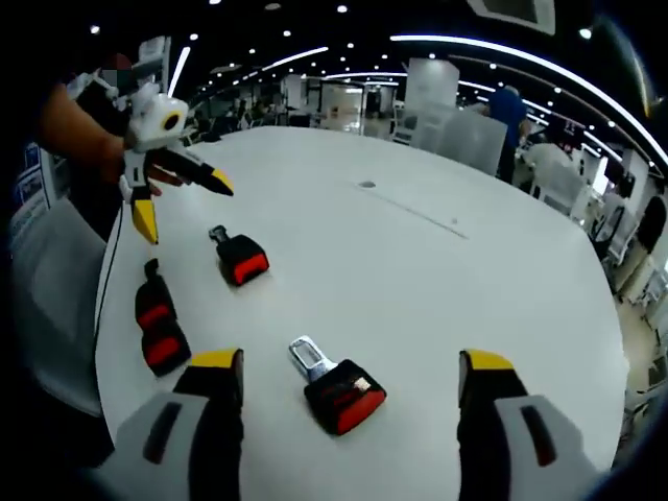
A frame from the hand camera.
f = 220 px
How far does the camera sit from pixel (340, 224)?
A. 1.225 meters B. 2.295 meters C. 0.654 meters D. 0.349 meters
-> D
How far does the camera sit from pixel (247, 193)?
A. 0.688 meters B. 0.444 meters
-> B
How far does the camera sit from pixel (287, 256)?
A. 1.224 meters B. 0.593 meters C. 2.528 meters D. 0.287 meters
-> D
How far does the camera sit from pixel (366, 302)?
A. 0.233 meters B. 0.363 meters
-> A
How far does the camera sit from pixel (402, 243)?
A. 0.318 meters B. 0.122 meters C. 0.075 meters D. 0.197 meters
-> A
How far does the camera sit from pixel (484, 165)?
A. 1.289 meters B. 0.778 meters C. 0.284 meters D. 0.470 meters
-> B
